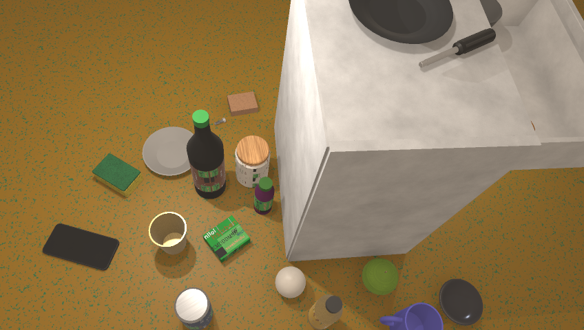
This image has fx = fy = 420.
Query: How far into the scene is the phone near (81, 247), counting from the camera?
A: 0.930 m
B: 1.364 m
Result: A
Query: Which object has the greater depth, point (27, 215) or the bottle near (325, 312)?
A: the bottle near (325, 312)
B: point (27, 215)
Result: B
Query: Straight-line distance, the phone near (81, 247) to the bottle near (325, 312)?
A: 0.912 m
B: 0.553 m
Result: B
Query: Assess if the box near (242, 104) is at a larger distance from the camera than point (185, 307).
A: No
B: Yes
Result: B
